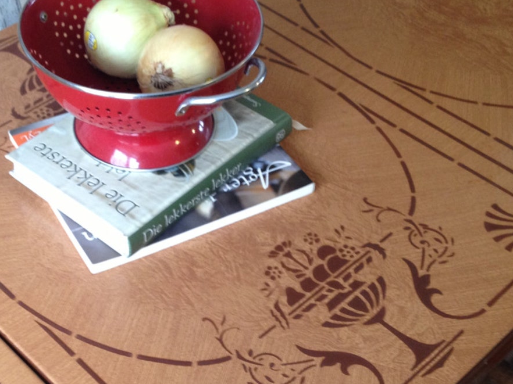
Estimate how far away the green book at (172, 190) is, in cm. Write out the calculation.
Edge pixels: (6, 157), (290, 117)
Actual span ≈ 31.4 cm
Span in pixels = √((290 - 6)² + (157 - 117)²) = 287 px
Focal length ≈ 730 px
Depth = focal length · actual span / span in pixels = 730 · 31.4 / 287 = 79.9 cm
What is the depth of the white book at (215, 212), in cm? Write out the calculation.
Edge pixels: (72, 242), (308, 177)
Actual span ≈ 27.3 cm
Span in pixels = √((308 - 72)² + (242 - 177)²) = 245 px
Depth = focal length · actual span / span in pixels = 730 · 27.3 / 245 = 81.3 cm
